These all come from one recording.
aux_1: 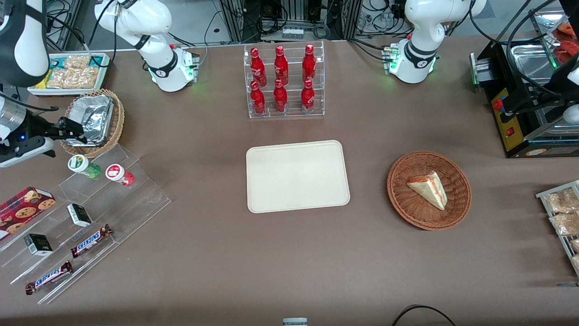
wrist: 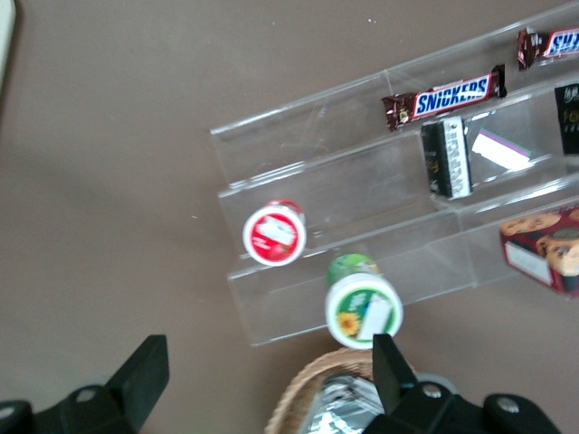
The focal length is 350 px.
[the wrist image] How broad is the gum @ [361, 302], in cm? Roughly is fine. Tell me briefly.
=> About 6cm across.
